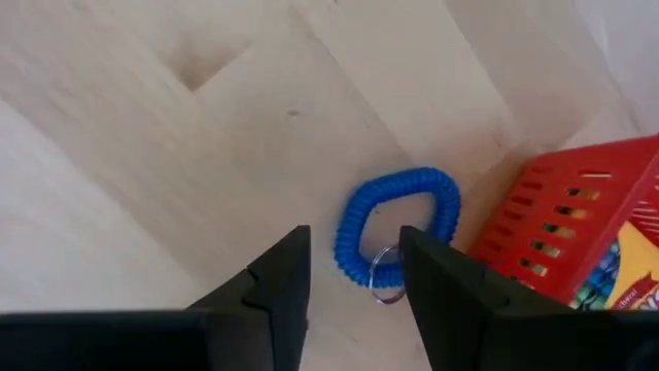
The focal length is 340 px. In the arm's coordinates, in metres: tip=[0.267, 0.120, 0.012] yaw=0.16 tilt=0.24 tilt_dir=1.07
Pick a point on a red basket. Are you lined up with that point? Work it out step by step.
Red basket: at (584, 189)
Where the gripper would land: (346, 221)
Gap right in the image ≈ 0.073 m
Gap up in the image ≈ 0.017 m
Image right, in the arm's axes = (cos(yaw), sin(yaw)) = (cos(0.16), sin(0.16)) = (0.987, 0.159)
Image up, in the arm's axes = (-sin(yaw), cos(yaw)) = (-0.159, 0.987)
Move = gap right × image right + gap up × image up = 0.073 × (0.987, 0.159) + 0.017 × (-0.159, 0.987) = (0.069, 0.028) m
New position = tip + move = (0.267, 0.120) + (0.069, 0.028) = (0.336, 0.148) m
Distance to move = √(0.069² + 0.028²) = 0.074 m
Lined up (within 0.02 m)? 0.074 ≥ 0.02, so no
